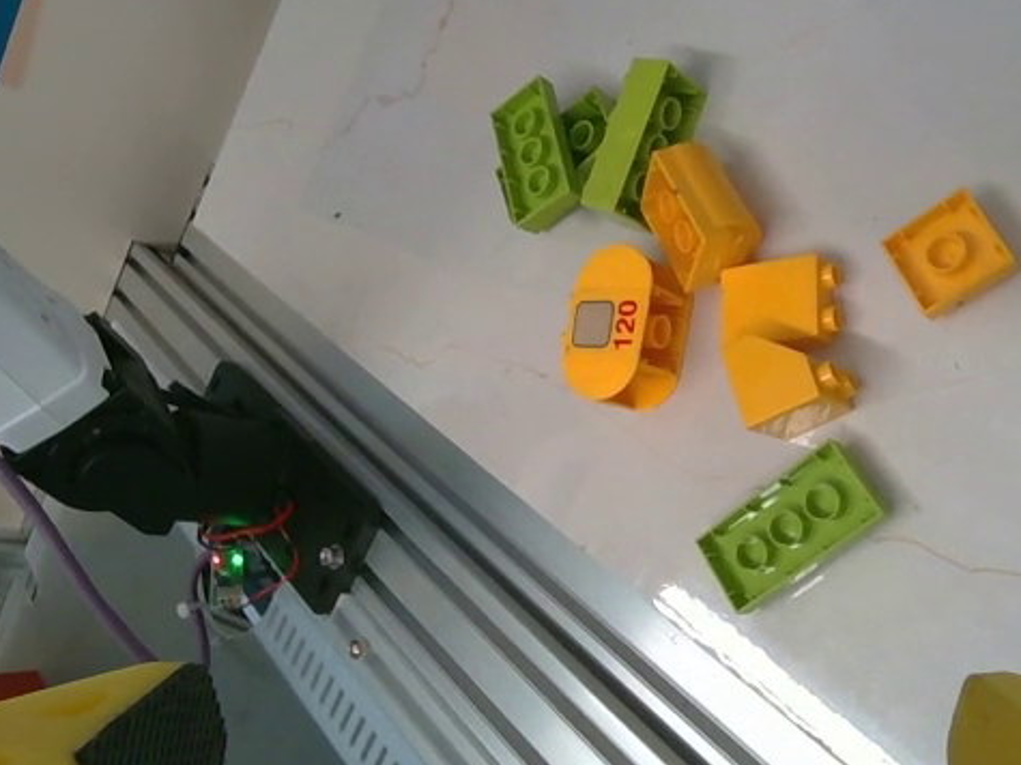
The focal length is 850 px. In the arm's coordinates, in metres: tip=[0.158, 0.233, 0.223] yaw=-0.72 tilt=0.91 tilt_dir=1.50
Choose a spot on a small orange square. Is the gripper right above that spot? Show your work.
Small orange square: at (948, 254)
Going straight down, the gripper lands at: (999, 633)
Offset right in the picture ≈ -0.003 m
Offset up in the picture ≈ 0.122 m
Picture right, in the arm's axes = (cos(yaw), sin(yaw)) = (cos(-0.72), sin(-0.72)) = (0.752, -0.659)
Picture up, in the arm's axes = (-sin(yaw), cos(yaw)) = (0.659, 0.752)
Move = offset right · picture right + offset up · picture up = -0.003 · (0.752, -0.659) + 0.122 · (0.659, 0.752) = (0.078, 0.094) m
Target = tip + move = (0.158, 0.233) + (0.078, 0.094) = (0.236, 0.327) m
Distance to move = √(0.078² + 0.094²) = 0.122 m
Lined up (within 0.02 m)? 0.122 ≥ 0.02, so no
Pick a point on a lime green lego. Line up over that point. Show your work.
Lime green lego: at (800, 521)
Going straight down, the gripper lands at: (999, 633)
Offset right in the picture ≈ -0.059 m
Offset up in the picture ≈ 0.036 m
Picture right, in the arm's axes = (cos(yaw), sin(yaw)) = (cos(-0.72), sin(-0.72)) = (0.752, -0.659)
Picture up, in the arm's axes = (-sin(yaw), cos(yaw)) = (0.659, 0.752)
Move = offset right · picture right + offset up · picture up = -0.059 · (0.752, -0.659) + 0.036 · (0.659, 0.752) = (-0.021, 0.066) m
Target = tip + move = (0.158, 0.233) + (-0.021, 0.066) = (0.137, 0.299) m
Distance to move = √((-0.021)² + 0.066²) = 0.069 m
Lined up before the move (within 0.02 m)? 0.069 ≥ 0.02, so no
